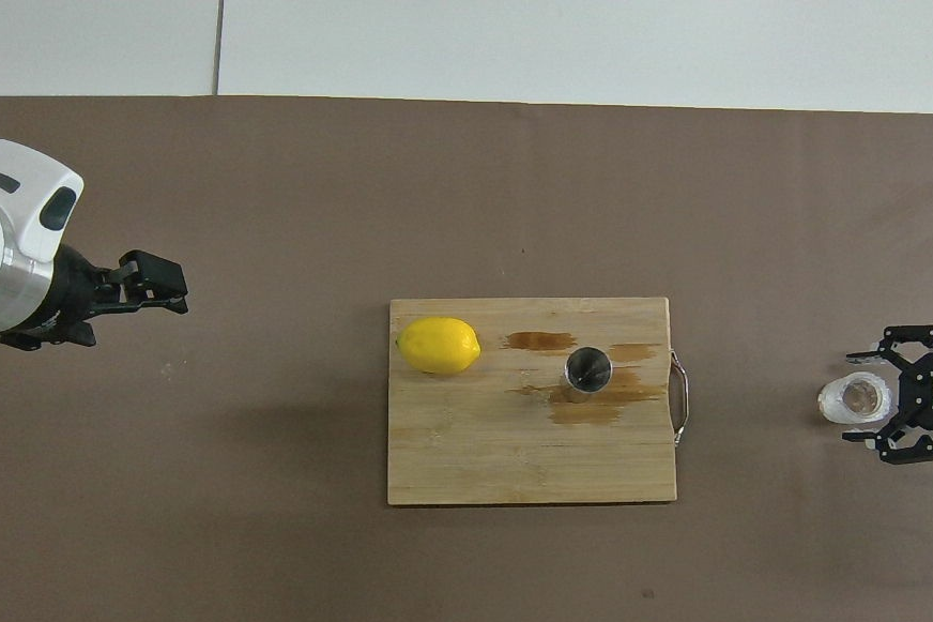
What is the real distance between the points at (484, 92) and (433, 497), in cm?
51.2
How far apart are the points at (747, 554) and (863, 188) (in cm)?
48.0
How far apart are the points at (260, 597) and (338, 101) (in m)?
0.615
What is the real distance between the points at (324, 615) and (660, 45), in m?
0.820
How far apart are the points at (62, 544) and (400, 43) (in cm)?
73.3
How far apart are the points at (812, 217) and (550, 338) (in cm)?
37.0
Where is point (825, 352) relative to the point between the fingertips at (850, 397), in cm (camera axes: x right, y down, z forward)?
-1.4, -5.4, 3.6
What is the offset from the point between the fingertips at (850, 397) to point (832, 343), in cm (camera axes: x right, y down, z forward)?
-0.4, -6.6, 3.7
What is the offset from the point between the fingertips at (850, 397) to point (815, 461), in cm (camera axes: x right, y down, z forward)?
-3.1, 7.7, 2.2
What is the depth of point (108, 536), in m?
0.849
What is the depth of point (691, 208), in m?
0.922
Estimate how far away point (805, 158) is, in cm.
92.7
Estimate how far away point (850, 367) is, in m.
0.889
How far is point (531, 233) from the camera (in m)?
0.905
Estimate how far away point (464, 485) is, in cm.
84.9
